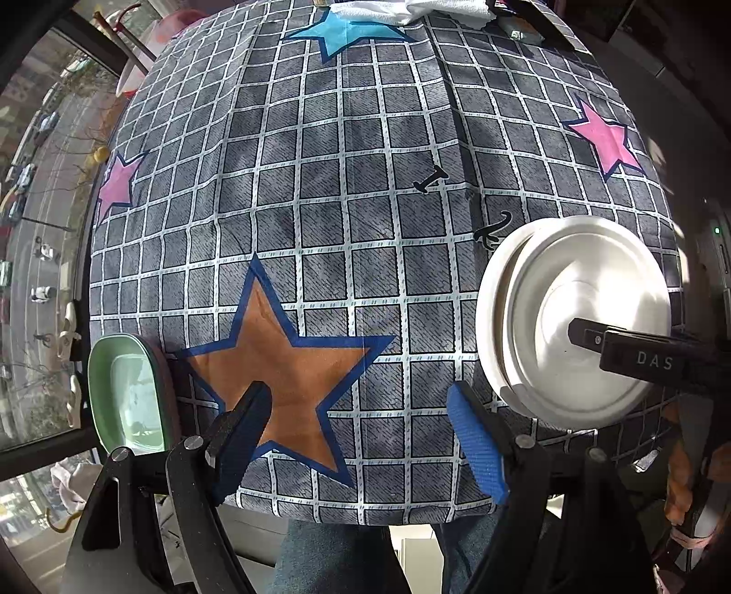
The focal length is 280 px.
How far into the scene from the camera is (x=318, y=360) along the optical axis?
8.16 inches

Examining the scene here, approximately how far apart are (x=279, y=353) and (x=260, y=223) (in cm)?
10.6

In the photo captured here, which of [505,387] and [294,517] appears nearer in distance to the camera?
[505,387]

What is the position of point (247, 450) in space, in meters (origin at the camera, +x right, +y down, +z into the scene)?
(-0.039, 0.049, 0.084)

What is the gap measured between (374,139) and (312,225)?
9.3 centimetres

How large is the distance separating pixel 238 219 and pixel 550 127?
311mm

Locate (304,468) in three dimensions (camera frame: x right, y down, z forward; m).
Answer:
(-0.045, 0.131, 0.205)

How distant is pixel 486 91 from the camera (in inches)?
7.53

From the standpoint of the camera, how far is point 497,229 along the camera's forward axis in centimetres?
19.1

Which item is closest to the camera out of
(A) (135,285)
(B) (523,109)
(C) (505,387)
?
(C) (505,387)

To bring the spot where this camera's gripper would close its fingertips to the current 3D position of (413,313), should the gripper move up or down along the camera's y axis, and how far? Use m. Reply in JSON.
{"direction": "up", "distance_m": 0.033}

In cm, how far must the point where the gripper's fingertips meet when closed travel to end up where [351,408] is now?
8.3

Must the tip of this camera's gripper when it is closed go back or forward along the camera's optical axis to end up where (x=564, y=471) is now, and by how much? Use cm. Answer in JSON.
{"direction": "back", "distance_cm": 7.4}

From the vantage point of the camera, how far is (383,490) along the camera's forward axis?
194mm

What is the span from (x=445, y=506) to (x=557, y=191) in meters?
0.284

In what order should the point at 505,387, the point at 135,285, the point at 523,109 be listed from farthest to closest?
1. the point at 135,285
2. the point at 523,109
3. the point at 505,387

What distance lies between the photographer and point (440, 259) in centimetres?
19.5

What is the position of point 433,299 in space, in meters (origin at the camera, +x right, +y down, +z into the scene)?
(0.054, -0.008, 0.197)

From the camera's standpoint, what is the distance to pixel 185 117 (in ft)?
0.770

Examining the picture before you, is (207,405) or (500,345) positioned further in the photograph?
(207,405)

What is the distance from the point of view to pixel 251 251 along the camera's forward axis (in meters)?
0.215

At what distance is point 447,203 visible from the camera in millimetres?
191

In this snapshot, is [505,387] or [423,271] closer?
[505,387]

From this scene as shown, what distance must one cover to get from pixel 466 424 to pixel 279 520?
38.95 inches

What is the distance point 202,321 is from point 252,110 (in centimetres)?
21.6

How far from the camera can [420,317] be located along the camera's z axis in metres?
0.198

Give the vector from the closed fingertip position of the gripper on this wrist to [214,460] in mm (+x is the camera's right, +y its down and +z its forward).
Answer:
(-41, 9, -65)
